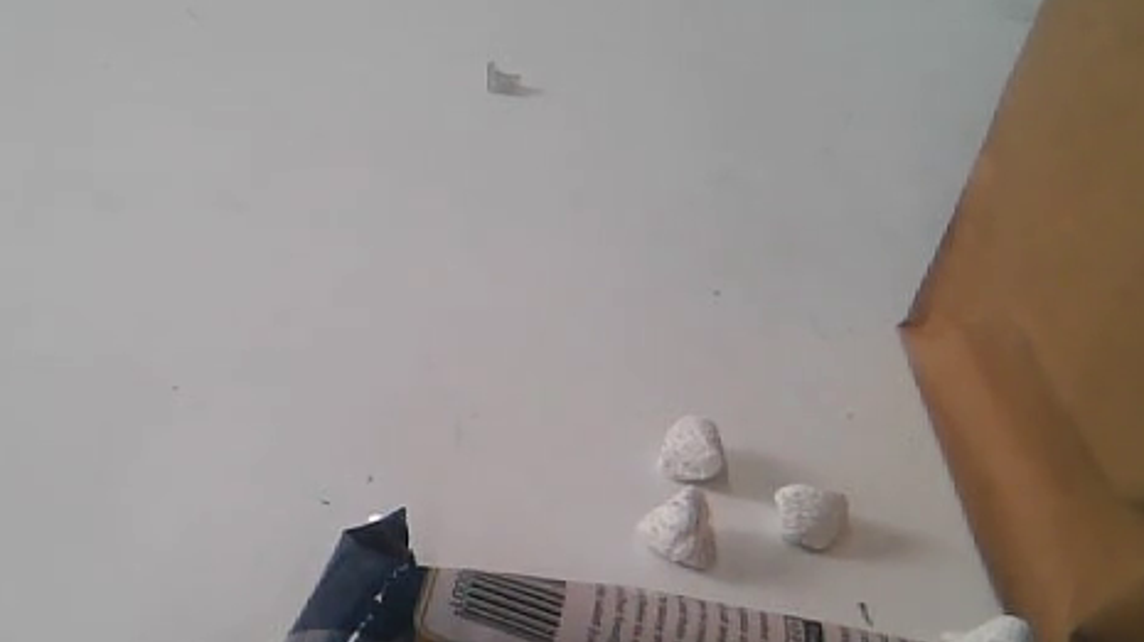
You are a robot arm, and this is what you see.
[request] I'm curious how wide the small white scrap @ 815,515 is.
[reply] 17 mm
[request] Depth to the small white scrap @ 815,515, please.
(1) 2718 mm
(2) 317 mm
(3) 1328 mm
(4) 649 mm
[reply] (2)
